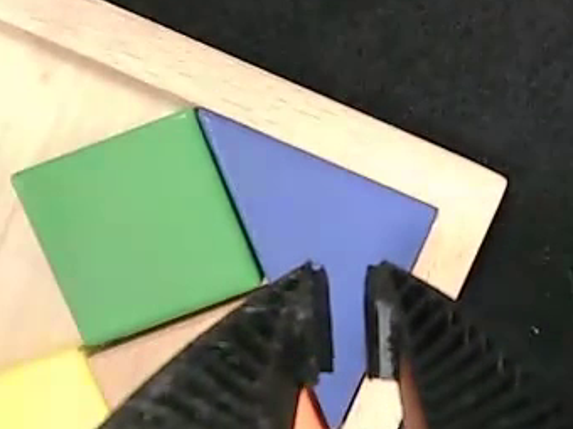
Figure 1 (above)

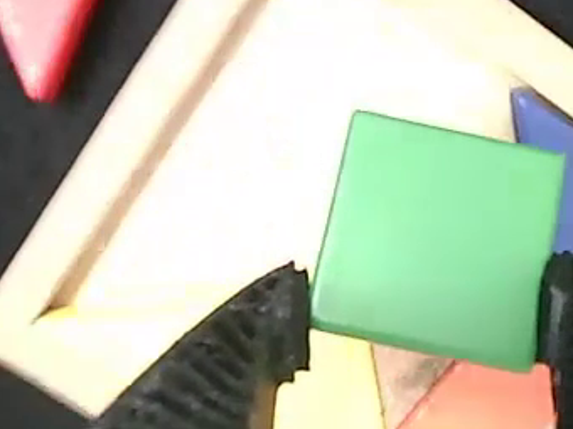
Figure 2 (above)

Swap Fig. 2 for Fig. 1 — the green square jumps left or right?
left

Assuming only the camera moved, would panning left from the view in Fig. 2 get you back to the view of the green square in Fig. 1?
no

